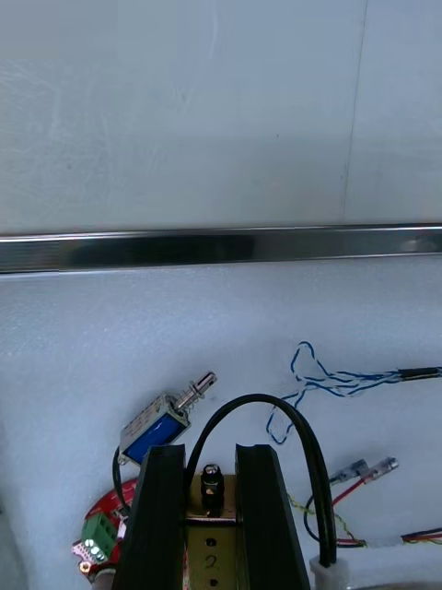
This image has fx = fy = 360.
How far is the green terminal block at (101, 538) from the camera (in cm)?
16.7
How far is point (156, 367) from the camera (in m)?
0.16
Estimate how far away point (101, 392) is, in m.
0.16
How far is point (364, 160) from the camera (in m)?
0.15
